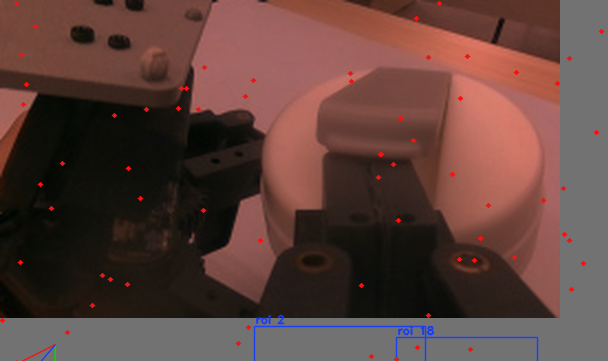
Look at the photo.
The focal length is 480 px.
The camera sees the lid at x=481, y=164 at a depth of 10.4 cm.
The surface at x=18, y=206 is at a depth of 11.4 cm.
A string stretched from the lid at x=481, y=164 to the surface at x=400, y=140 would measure 2.5 cm.
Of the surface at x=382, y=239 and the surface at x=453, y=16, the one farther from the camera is the surface at x=453, y=16.
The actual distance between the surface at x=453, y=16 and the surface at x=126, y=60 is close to 203.0 cm.
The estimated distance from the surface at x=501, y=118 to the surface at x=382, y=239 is 6.7 cm.
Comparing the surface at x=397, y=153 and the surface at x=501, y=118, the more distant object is the surface at x=501, y=118.
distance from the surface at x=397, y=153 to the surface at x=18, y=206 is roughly 8.6 cm
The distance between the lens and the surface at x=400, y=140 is 9.3 cm.
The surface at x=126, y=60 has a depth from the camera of 9.6 cm.
